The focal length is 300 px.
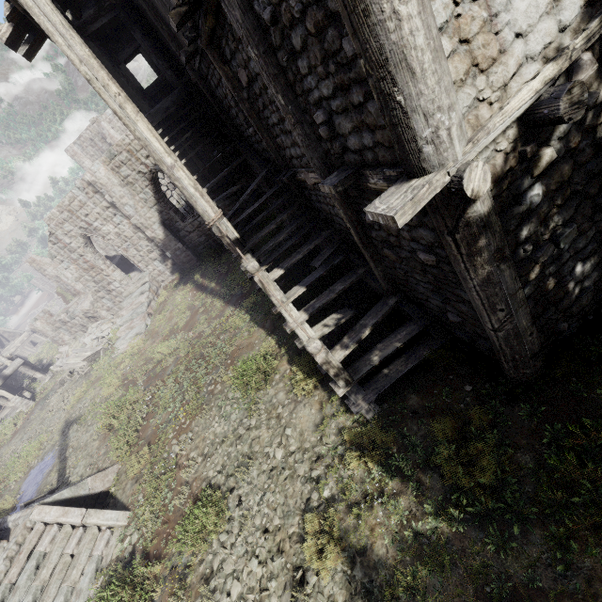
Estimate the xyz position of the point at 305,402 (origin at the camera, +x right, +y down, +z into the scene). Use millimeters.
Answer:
(98, 2342, 6973)

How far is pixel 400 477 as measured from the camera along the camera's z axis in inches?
182

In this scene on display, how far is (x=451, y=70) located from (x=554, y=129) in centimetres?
139

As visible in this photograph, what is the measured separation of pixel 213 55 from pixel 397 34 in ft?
16.6

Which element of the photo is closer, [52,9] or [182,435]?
[52,9]

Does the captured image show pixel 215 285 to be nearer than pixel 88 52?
No

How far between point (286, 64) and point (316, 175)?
179cm

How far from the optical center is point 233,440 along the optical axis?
746cm

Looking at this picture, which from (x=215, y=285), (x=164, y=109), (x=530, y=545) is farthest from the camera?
(x=215, y=285)

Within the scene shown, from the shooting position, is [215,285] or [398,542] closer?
[398,542]

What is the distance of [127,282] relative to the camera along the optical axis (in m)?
21.1

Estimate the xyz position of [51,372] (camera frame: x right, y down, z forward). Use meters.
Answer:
(-20.31, 5.85, 24.48)

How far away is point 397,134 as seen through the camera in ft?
8.57

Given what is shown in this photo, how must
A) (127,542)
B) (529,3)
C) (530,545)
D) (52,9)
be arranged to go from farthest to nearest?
(127,542) → (52,9) → (530,545) → (529,3)

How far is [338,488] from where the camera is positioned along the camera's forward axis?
5.13 meters

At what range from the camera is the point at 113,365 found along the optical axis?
16.7m

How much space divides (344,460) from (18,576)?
795 centimetres

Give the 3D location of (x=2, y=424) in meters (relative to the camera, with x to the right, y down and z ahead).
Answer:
(-19.35, 8.01, 19.50)

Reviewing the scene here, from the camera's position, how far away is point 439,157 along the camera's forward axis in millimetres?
2574

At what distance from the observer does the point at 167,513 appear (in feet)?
23.3

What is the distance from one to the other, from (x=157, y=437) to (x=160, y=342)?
677 centimetres

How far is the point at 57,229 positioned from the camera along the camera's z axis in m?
18.5

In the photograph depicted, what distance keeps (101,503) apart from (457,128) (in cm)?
1199
